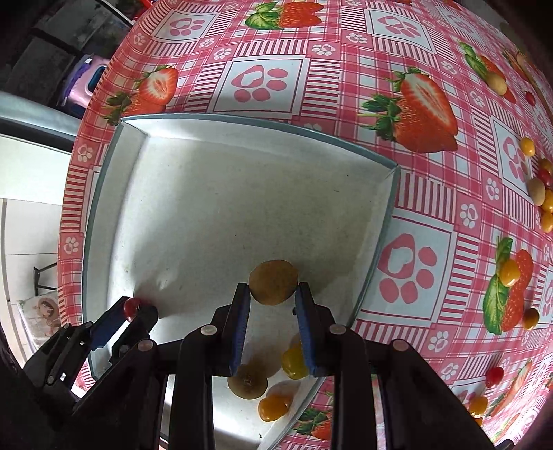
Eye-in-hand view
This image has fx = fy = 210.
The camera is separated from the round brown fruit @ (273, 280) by 11.0 cm.
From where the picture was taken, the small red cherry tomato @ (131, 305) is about 13.6 cm away.
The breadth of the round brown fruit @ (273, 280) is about 2.8 cm.
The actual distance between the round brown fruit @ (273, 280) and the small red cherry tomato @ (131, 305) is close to 11.9 cm.
